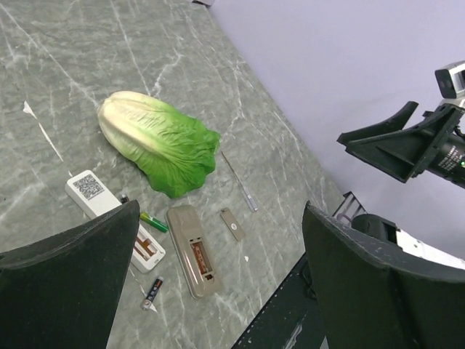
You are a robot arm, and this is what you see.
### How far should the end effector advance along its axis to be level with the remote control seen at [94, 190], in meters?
Around 0.13 meters

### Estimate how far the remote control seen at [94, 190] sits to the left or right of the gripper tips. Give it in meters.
0.17 meters to the left

